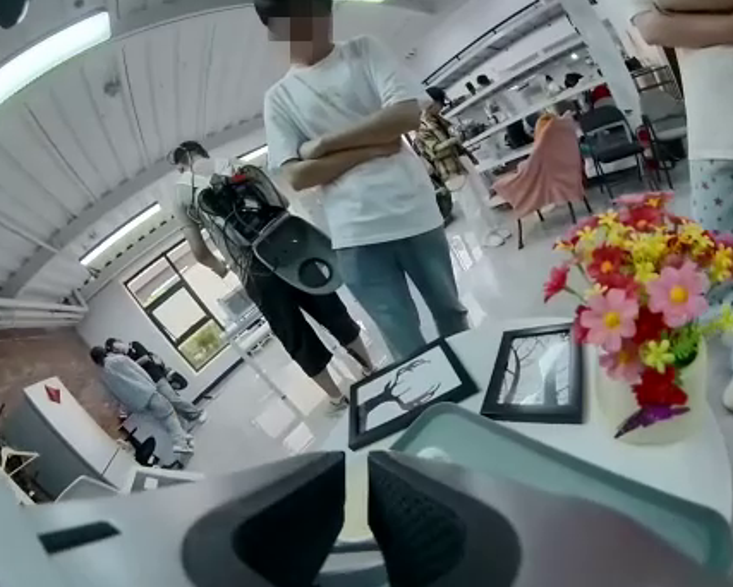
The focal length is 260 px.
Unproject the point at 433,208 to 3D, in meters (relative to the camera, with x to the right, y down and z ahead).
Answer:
(0.199, -0.255, 0.756)

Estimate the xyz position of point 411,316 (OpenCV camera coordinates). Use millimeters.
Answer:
(146, 74, 835)

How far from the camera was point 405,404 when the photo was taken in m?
0.359

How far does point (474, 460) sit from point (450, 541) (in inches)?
9.02

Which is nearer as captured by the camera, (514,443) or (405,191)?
(514,443)

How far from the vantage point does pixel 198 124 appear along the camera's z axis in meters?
2.303

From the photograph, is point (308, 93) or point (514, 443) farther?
point (308, 93)

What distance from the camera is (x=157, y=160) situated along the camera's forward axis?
228.4cm

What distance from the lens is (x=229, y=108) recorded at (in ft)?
7.978

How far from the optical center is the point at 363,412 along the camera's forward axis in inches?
15.43

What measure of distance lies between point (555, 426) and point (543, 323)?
173 millimetres

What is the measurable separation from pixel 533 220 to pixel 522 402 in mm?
2721

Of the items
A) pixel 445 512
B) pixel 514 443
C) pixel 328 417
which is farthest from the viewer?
pixel 328 417

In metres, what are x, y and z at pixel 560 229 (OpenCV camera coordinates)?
(1.617, -0.569, 1.900)

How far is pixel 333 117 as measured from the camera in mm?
658

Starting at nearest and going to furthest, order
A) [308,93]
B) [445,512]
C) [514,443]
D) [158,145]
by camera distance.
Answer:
[445,512] → [514,443] → [308,93] → [158,145]

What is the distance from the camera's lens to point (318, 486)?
2.96 inches

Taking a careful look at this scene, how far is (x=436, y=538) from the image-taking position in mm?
55

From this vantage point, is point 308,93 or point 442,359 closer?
point 442,359

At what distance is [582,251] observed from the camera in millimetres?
162

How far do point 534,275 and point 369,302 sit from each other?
1.404 m

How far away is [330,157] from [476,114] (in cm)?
321.9

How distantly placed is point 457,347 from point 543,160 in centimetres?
180.6
